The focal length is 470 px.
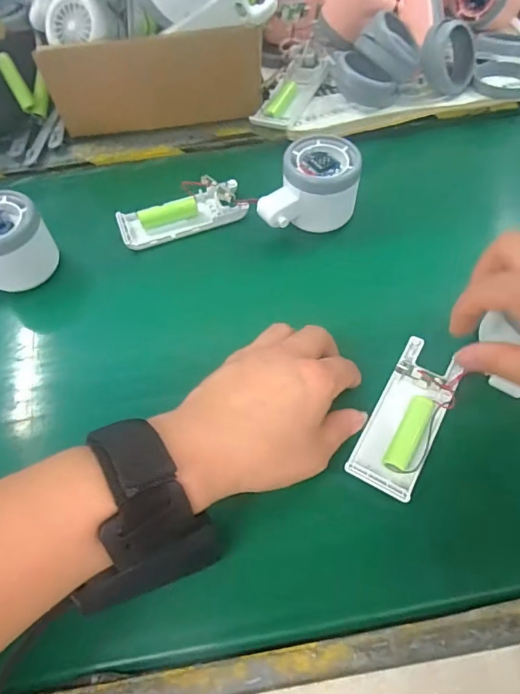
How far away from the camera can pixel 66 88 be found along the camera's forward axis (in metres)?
0.42

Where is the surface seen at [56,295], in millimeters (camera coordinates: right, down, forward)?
(-167, -43, 390)

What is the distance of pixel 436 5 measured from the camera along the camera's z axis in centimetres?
46.4

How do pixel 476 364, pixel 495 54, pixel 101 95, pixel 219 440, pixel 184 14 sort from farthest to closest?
pixel 495 54 > pixel 101 95 > pixel 184 14 > pixel 476 364 > pixel 219 440

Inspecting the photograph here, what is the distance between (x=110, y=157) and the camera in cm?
45.3

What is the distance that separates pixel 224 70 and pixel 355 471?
1.207 ft

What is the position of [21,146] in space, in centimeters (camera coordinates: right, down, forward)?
(-22.7, -19.1, 45.3)

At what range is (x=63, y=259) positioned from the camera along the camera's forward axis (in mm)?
385

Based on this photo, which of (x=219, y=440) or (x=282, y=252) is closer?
(x=219, y=440)

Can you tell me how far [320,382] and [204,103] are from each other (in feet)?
1.11

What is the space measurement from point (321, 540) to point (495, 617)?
0.297 feet

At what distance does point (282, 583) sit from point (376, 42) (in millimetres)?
442

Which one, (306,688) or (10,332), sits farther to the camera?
(10,332)

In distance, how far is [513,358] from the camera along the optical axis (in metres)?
0.23

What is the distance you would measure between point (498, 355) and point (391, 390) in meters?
0.08

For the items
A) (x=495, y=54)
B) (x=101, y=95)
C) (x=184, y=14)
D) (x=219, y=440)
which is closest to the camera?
(x=219, y=440)

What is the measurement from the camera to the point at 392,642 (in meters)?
0.23

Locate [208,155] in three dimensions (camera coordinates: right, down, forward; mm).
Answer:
(-49, -183, 453)

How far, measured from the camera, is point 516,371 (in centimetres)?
23.0

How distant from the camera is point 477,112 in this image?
0.47m

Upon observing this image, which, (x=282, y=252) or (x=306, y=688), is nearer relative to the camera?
(x=306, y=688)

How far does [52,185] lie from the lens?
428 mm

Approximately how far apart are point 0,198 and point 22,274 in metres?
0.06
